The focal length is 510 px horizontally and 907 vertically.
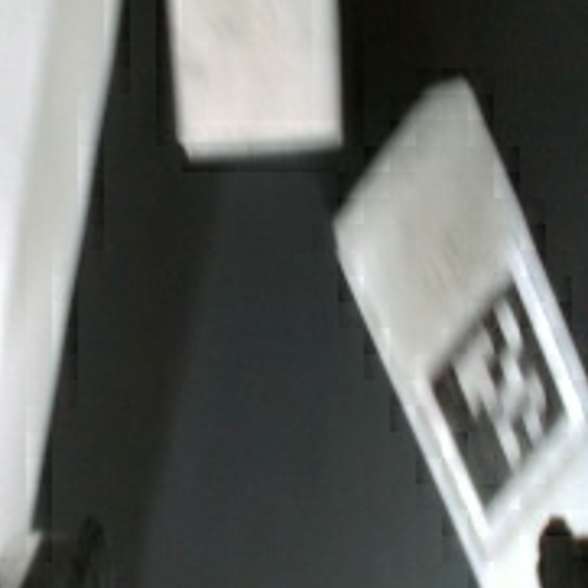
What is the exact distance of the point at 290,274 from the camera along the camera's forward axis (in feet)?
0.433

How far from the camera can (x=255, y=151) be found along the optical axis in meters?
0.131

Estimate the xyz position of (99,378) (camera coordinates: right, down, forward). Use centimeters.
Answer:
(-5.3, 1.3, 13.9)

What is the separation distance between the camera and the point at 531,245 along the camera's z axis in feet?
0.424

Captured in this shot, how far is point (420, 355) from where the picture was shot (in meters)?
0.130

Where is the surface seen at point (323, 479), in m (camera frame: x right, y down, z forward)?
(0.008, 0.028, 0.137)

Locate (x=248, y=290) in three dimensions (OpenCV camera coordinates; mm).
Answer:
(-12, 0, 133)

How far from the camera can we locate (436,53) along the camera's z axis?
0.421 feet

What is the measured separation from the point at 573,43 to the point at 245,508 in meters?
0.106

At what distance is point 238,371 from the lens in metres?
0.134

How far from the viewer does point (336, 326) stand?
5.28 inches

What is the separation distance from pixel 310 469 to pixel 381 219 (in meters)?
0.042

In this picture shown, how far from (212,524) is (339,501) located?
0.035m

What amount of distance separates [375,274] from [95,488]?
83 millimetres

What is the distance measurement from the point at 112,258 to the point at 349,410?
0.067 metres

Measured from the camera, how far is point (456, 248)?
0.128 m

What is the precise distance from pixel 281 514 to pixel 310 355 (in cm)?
2.6

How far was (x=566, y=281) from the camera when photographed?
0.428 feet
